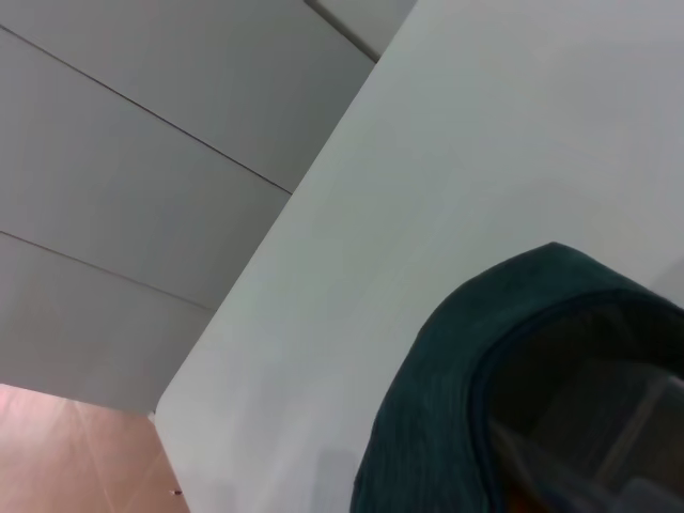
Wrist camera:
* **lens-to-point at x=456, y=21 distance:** 0.62 metres.
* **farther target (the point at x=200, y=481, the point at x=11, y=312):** The point at x=11, y=312.
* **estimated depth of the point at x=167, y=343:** 1.68 metres.
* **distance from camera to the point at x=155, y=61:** 1.31 metres.
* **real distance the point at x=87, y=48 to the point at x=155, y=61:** 0.13 metres.
